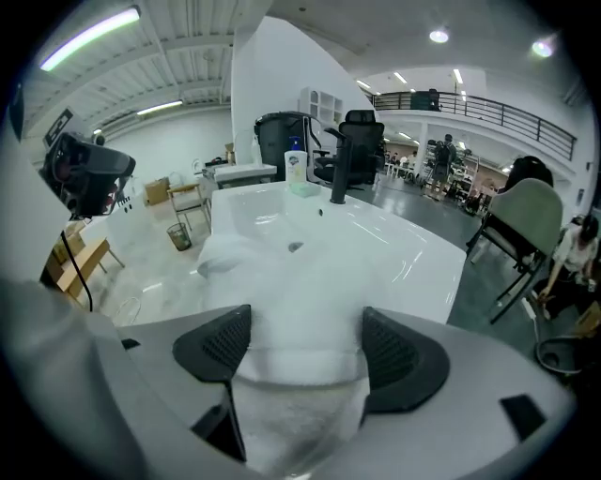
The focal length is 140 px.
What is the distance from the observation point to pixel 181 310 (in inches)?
32.08

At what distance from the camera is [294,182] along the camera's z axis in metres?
0.563

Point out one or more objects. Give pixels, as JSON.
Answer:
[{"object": "towel", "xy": [282, 271]}]

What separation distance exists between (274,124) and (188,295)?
5.973ft

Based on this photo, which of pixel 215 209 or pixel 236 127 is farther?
pixel 236 127

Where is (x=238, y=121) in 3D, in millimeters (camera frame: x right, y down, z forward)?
(-765, -1394, 1306)

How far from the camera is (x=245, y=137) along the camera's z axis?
57.04 inches

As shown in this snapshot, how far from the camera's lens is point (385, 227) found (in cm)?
28.9

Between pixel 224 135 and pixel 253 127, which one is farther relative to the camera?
pixel 224 135

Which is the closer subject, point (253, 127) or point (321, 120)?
point (253, 127)

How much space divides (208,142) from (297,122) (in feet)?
14.361

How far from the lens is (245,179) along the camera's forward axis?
101.0cm

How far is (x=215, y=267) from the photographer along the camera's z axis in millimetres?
164

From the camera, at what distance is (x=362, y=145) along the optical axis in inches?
51.81

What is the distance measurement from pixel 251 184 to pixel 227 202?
780mm

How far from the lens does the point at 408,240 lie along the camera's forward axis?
0.246 meters

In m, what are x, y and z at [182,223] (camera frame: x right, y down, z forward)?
(-1.488, -0.186, 1.443)

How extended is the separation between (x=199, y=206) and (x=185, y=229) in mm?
326
